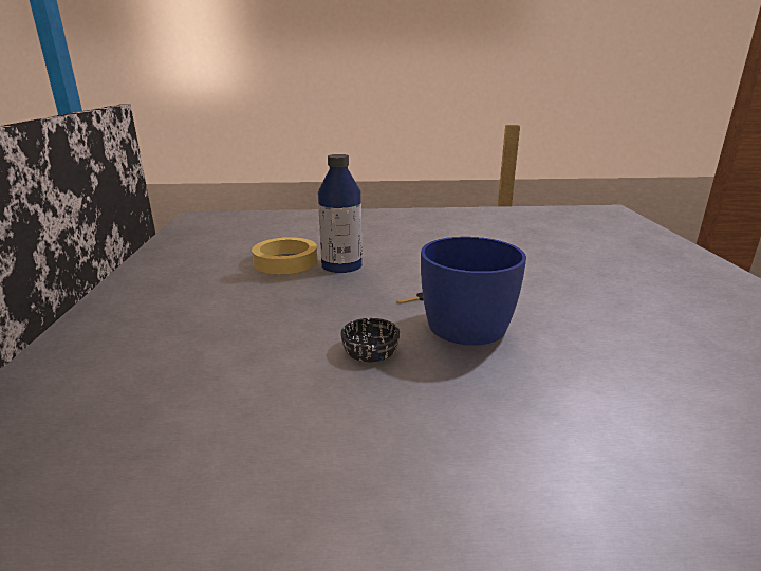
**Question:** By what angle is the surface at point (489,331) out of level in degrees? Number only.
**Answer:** 77

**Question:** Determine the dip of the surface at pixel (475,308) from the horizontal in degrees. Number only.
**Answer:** 83

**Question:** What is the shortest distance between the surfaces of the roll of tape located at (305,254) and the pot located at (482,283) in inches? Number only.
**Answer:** 9

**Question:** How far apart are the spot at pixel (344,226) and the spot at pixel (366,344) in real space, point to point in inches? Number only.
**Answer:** 9

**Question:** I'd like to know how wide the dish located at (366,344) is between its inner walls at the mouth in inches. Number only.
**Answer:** 2

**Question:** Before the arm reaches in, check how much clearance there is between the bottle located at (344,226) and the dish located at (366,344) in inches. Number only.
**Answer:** 7

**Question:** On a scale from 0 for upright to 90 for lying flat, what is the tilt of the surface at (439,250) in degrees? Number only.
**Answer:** 1

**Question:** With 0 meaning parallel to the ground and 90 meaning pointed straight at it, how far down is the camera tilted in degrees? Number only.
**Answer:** 24

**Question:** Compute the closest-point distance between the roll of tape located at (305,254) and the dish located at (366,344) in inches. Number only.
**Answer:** 8

